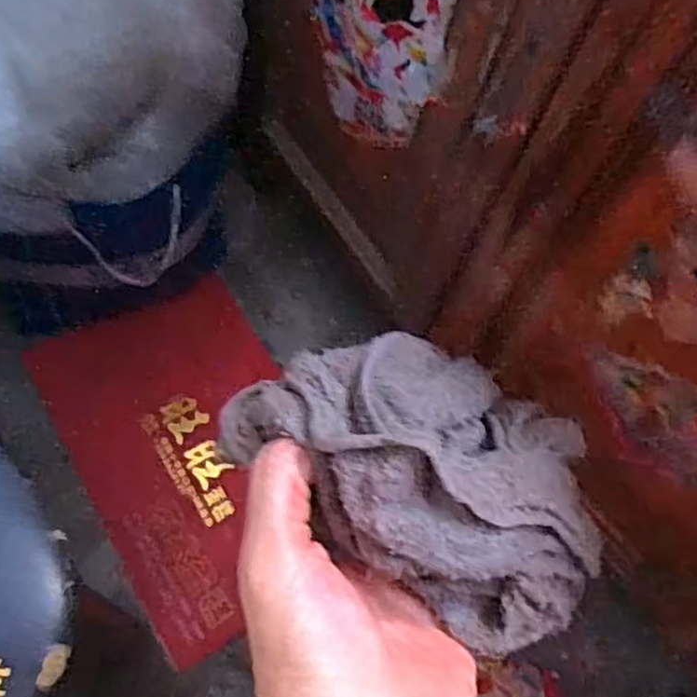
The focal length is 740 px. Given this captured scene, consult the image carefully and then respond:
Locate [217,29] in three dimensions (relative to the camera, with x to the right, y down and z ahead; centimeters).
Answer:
(-9.6, -23.4, 52.3)

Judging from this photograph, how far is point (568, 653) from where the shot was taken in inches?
30.12

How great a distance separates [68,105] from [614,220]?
37.5cm

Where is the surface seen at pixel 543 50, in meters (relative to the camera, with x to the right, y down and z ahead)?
(0.106, -0.163, 0.409)

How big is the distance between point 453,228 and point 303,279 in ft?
1.145

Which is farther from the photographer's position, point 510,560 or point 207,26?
point 207,26

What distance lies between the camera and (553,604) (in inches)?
11.08

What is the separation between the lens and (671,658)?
0.776 meters

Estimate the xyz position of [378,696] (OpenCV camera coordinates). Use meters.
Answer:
(0.008, 0.102, 0.222)

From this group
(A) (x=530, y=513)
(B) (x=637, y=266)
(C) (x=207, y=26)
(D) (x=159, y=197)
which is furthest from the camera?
(D) (x=159, y=197)

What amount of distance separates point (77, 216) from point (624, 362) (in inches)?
17.28

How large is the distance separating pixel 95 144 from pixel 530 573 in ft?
1.476

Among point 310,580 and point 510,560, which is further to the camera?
point 510,560

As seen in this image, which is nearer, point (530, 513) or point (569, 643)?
point (530, 513)

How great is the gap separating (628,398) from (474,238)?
0.511 feet

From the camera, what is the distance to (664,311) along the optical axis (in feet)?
1.530

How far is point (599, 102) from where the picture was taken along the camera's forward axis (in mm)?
403

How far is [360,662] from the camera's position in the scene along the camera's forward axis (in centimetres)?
22.4

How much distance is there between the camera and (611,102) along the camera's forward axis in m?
0.398

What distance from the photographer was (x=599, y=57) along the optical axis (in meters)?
0.388

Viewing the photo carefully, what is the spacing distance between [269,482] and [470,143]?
1.109 feet

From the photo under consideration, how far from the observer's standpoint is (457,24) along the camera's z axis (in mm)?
464

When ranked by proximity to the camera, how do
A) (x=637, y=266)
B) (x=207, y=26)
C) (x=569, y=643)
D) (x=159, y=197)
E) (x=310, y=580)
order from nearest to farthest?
(x=310, y=580), (x=637, y=266), (x=207, y=26), (x=159, y=197), (x=569, y=643)
